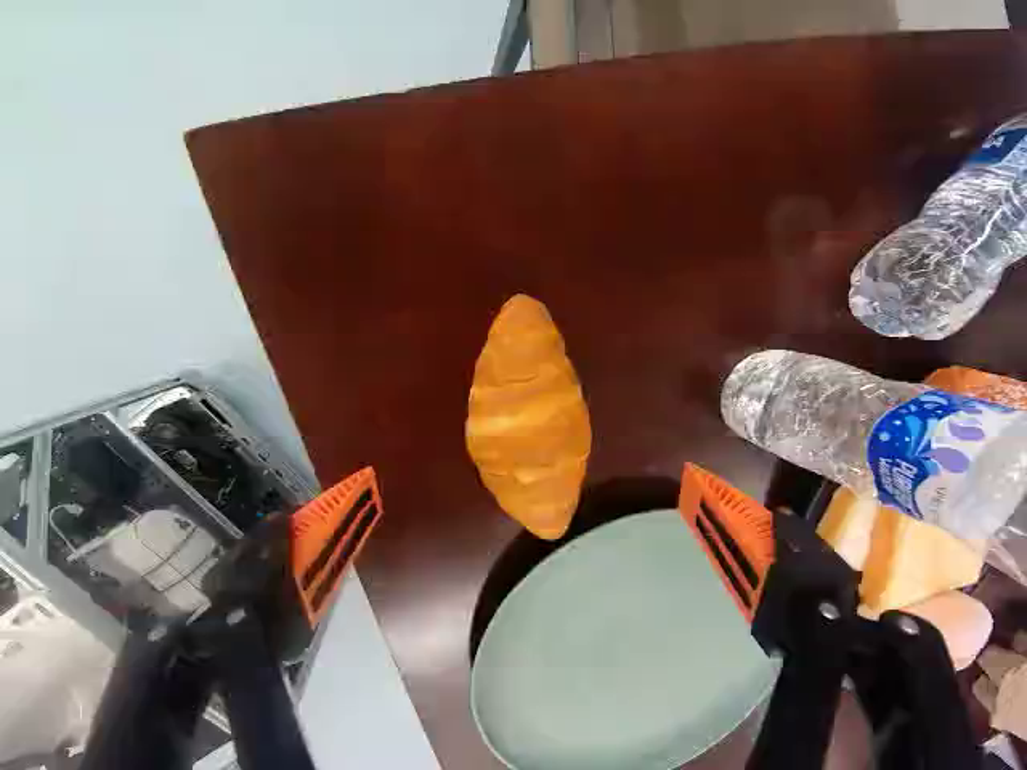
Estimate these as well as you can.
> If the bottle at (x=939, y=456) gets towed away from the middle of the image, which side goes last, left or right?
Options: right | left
left
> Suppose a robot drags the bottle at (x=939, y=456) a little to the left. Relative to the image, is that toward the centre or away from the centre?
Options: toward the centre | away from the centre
toward the centre
